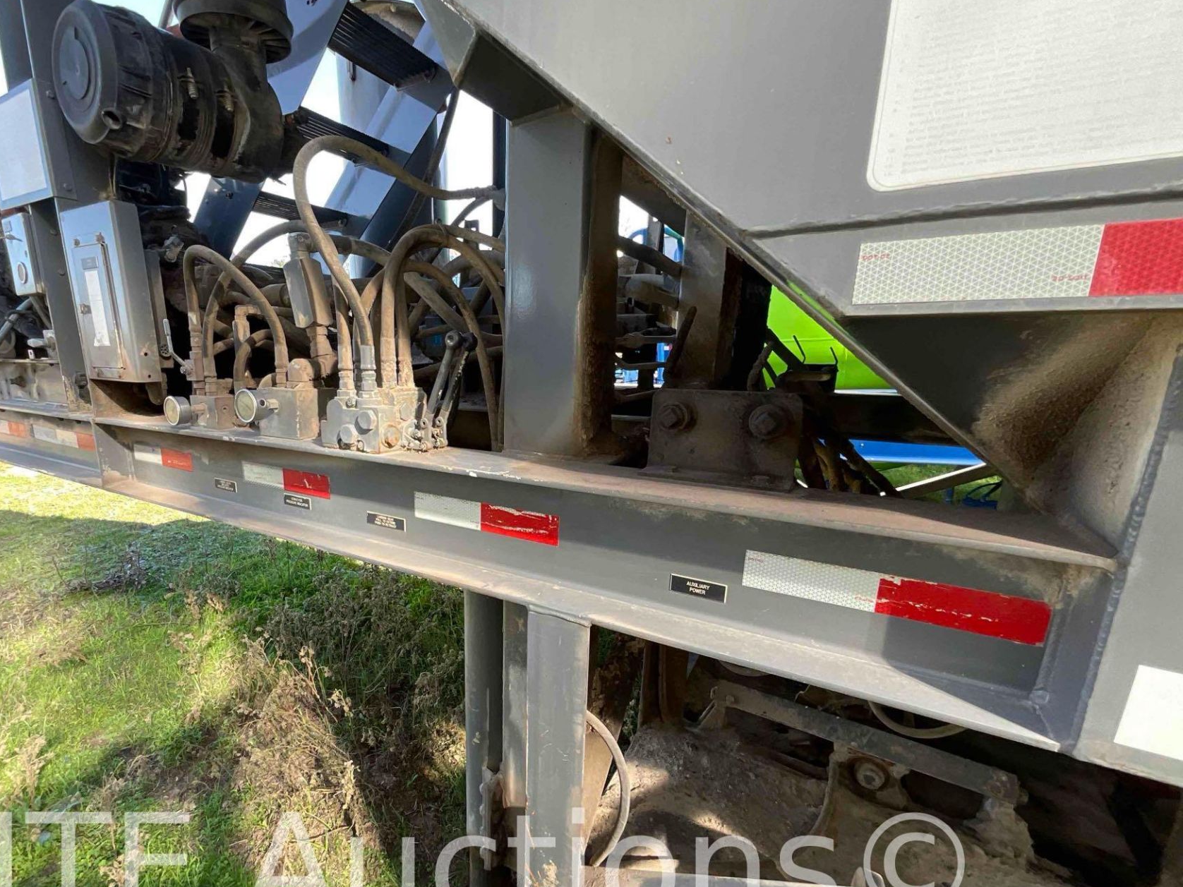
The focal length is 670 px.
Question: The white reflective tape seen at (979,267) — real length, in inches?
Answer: My estimate is 6.5 inches.

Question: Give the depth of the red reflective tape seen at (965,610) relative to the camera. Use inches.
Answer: Estimated at 21.6 inches.

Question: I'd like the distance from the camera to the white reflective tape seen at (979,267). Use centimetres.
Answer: The white reflective tape seen at (979,267) sits about 45.1 centimetres away.

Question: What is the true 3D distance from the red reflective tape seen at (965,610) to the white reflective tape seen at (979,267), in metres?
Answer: About 0.272 metres apart.

